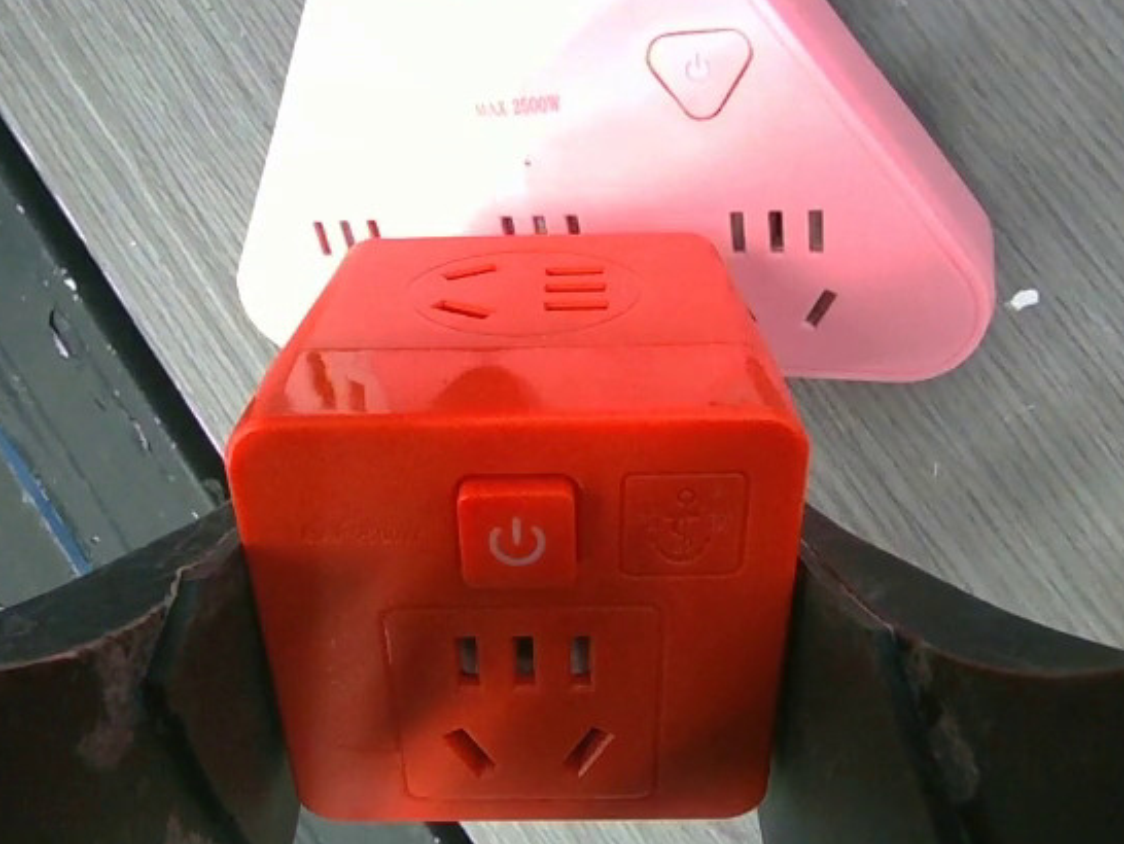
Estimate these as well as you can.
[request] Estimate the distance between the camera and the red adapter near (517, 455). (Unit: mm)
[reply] 88
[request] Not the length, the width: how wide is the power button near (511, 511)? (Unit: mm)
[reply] 12
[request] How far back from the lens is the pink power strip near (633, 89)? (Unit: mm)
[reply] 143
